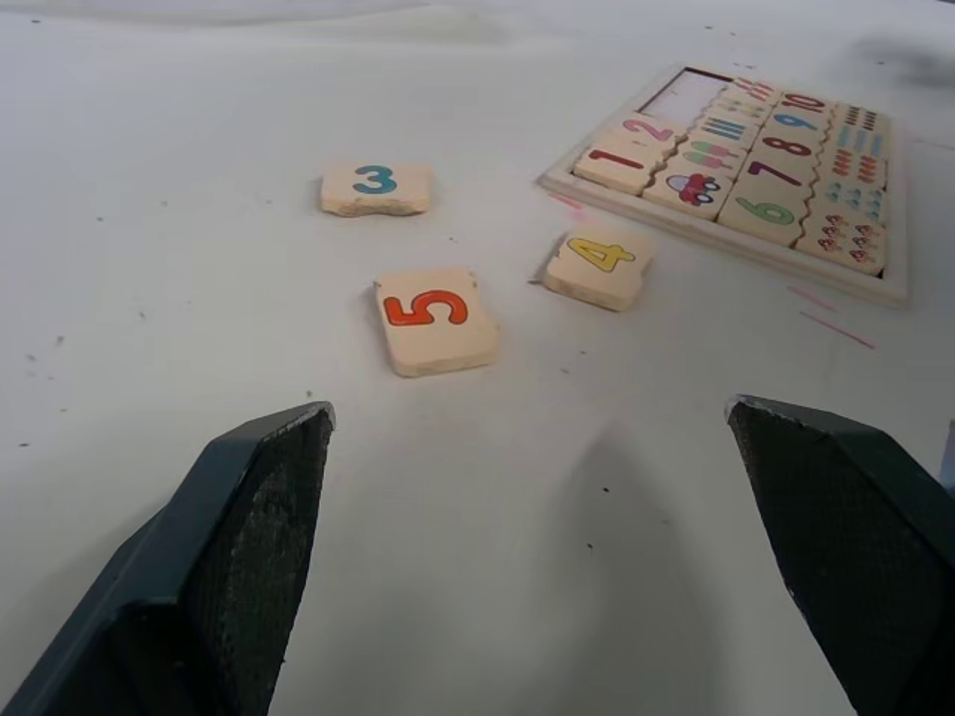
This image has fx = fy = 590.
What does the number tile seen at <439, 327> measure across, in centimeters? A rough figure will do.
3
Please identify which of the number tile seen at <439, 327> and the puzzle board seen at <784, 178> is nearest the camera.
number tile
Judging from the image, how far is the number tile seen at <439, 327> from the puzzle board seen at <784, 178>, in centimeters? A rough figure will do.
17
